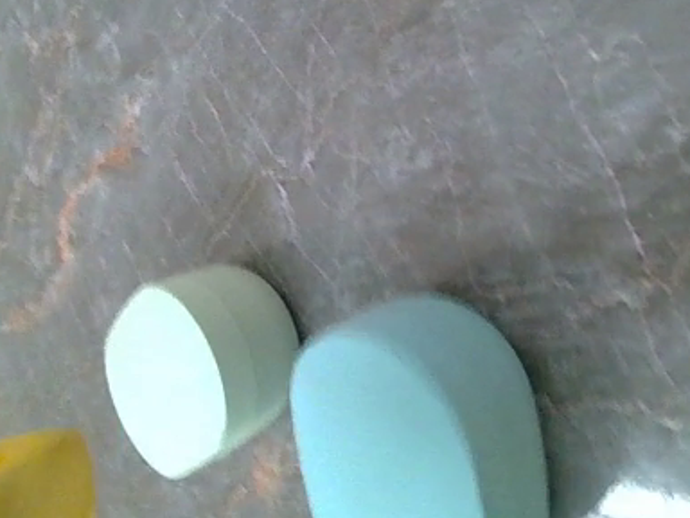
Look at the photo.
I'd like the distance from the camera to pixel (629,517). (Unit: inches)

4.5 inches

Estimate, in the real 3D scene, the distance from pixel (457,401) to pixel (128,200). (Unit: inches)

5.4 inches

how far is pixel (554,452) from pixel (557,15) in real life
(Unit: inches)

2.9 inches

